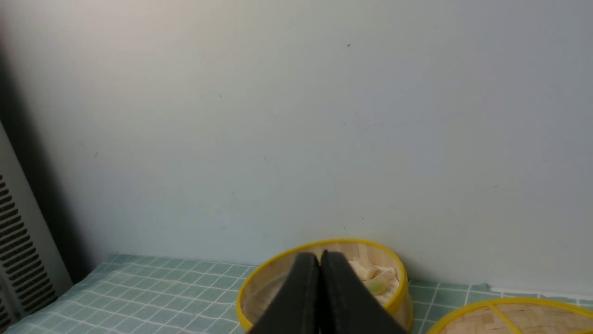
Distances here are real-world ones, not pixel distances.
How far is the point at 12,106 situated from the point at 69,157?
0.664 feet

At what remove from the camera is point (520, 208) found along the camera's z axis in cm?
59.2

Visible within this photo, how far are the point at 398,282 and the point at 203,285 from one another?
42.7 cm

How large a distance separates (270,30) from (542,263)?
53.2cm

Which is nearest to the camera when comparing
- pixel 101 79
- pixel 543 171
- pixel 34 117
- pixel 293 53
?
pixel 543 171

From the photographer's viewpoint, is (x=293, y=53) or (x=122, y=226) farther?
(x=122, y=226)

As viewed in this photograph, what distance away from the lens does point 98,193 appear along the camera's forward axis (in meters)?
1.033

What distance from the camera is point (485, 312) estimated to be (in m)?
0.575

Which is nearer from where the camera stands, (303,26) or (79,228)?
(303,26)

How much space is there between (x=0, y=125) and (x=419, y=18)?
0.986 m

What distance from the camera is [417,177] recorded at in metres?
0.643

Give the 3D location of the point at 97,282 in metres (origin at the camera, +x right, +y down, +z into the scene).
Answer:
(-0.498, 0.258, 1.008)

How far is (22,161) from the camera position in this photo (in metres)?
1.132

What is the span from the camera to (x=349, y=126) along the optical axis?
659mm

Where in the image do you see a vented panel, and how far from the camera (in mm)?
(18, 250), 986 mm

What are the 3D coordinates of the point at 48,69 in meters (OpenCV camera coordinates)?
(-0.566, -0.232, 0.928)

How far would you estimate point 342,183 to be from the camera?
27.81 inches

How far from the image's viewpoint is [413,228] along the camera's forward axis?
2.238ft
